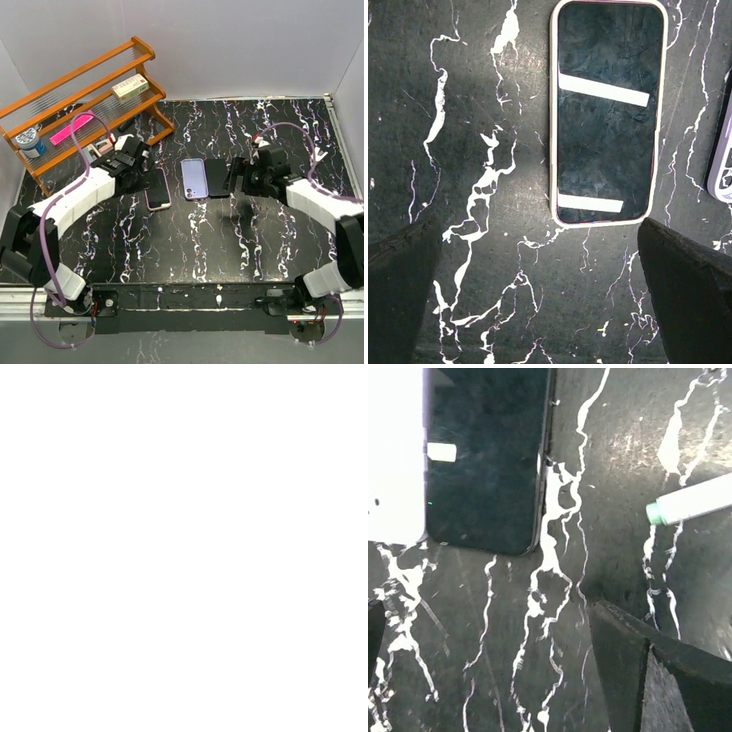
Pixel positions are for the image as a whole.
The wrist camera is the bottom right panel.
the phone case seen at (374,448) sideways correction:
left 75mm
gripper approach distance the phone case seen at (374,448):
128mm
